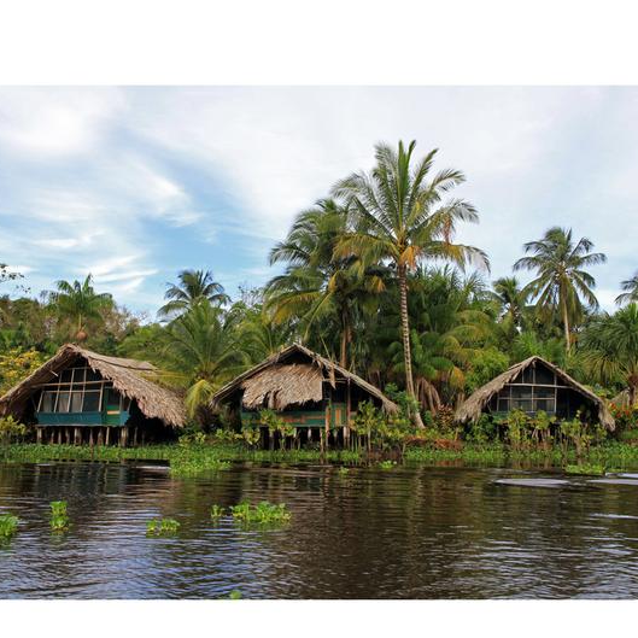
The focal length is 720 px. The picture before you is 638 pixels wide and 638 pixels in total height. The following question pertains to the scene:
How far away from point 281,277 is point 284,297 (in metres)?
1.13

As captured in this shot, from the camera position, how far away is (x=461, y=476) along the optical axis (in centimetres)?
1410

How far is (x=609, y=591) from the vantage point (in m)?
5.06

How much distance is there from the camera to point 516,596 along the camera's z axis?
493cm

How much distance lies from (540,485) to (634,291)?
22429mm

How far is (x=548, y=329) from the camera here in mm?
33841

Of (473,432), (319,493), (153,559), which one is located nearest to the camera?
(153,559)

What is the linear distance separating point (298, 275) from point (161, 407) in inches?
241

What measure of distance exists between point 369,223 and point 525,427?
25.7ft

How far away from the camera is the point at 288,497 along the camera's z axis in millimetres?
10445

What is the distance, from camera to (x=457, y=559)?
20.1 ft

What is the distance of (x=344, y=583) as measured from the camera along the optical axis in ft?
17.4

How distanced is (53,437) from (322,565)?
21.9 m

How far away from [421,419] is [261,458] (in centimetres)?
620

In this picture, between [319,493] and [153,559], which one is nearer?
[153,559]

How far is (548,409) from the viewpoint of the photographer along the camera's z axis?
22.8 meters

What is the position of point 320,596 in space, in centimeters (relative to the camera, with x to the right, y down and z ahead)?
(1, 193, 497)

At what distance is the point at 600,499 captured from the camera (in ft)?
33.7

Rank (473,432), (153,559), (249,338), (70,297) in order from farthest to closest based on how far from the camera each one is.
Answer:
1. (70,297)
2. (249,338)
3. (473,432)
4. (153,559)

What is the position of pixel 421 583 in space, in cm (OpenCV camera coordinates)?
(76, 196, 529)

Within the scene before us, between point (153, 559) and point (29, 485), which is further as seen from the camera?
point (29, 485)

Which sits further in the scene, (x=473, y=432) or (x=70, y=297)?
(x=70, y=297)

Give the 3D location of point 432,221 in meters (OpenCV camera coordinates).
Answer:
(3.35, -2.88, 21.36)
